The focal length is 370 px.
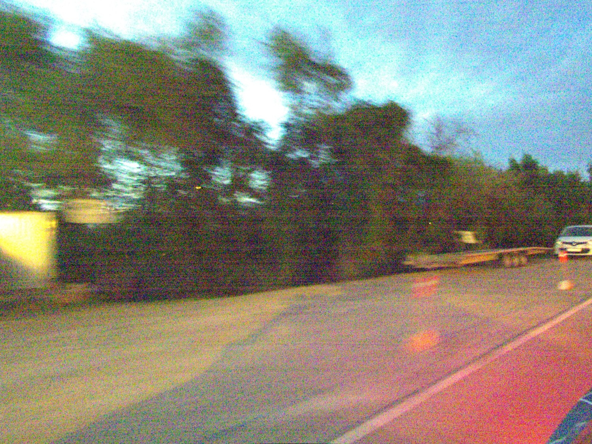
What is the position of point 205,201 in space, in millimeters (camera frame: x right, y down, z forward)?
(-2732, -605, 11126)

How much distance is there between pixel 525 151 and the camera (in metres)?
25.2

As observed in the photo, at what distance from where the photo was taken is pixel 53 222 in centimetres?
1265

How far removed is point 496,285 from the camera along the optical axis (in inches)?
365

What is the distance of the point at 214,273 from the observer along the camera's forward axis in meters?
12.0

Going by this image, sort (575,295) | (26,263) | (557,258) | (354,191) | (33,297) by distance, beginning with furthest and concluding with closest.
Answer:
(557,258) → (354,191) → (26,263) → (33,297) → (575,295)

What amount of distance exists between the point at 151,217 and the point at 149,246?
1.75 m

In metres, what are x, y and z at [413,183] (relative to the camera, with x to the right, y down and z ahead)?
(4.32, -1.35, 13.43)

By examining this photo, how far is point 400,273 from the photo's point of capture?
12340mm

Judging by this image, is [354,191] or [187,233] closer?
[187,233]

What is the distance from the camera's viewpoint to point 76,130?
6.87 meters

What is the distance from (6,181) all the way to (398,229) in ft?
40.5

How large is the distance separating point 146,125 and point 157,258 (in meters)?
7.98

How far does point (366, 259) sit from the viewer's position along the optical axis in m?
13.0

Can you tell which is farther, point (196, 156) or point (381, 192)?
point (381, 192)

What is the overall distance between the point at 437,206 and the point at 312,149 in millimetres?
5886

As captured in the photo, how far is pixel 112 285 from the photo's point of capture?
1086 cm

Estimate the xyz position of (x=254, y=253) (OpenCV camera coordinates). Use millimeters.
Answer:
(-1531, 1104, 13392)

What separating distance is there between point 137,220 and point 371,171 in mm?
7707

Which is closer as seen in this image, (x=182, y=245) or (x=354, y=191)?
(x=182, y=245)

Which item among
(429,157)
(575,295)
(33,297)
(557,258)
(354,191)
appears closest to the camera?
(575,295)

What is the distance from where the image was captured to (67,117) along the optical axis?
6521 millimetres

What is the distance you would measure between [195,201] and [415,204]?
9.21 metres
